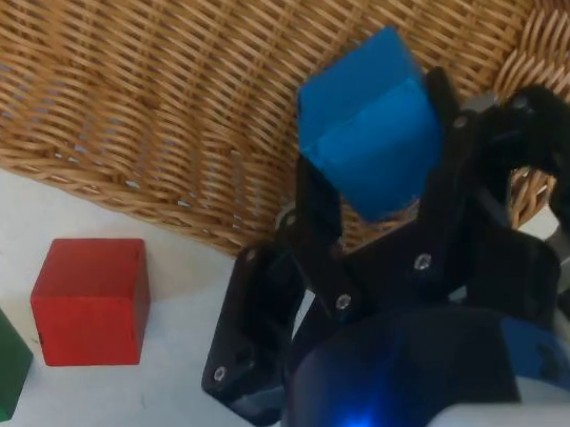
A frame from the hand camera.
Question: What is the depth value of point 462,347? In cm, please. Digits only.
Answer: 11.1

Question: Estimate, in the real 3D scene, the distance from point 462,347 to point 110,347. In cm, please. Digits only.
Answer: 26.5

Question: Need the farther of point 120,401 and point 95,316 from the camera.
Answer: point 120,401

Question: Distance from point 468,68 to point 95,316? In cm, please. Digits only.
Answer: 22.0

Question: How far into the scene is point 110,347, counting from the camera? In cm, please. Digits only.
Answer: 34.1

